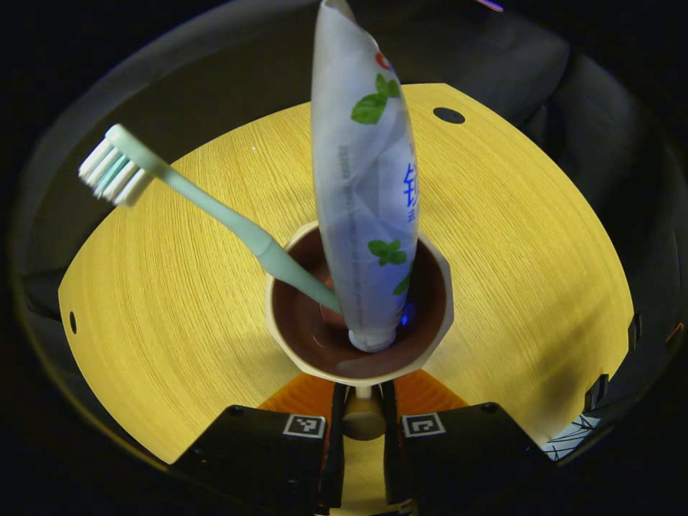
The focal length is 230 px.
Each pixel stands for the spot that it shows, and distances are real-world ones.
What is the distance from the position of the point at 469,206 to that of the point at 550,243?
6.24 inches

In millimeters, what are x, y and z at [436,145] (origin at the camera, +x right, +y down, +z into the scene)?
(147, -213, 313)

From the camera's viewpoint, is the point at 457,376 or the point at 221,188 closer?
the point at 457,376

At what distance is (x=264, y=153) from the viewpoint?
1.048ft

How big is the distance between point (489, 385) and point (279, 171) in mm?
430

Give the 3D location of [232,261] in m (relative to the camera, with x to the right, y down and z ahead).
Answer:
(-0.138, 0.004, 0.261)

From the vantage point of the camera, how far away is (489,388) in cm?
19.2

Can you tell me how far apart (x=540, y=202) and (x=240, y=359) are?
0.513m

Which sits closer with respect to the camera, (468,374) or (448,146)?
(468,374)

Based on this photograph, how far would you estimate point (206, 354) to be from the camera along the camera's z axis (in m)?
0.221

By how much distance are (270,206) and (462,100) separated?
0.518 metres

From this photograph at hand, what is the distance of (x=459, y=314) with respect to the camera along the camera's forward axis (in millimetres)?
226

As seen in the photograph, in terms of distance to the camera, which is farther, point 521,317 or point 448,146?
point 448,146

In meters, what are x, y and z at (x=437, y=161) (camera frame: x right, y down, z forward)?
(0.138, -0.169, 0.300)

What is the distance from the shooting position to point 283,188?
295 mm

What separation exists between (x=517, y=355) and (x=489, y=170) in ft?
1.053

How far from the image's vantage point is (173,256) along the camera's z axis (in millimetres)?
266

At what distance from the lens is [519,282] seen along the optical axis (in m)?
0.233

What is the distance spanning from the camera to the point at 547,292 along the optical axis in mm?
225

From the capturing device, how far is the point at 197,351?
8.73 inches

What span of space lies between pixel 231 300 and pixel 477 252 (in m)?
0.307
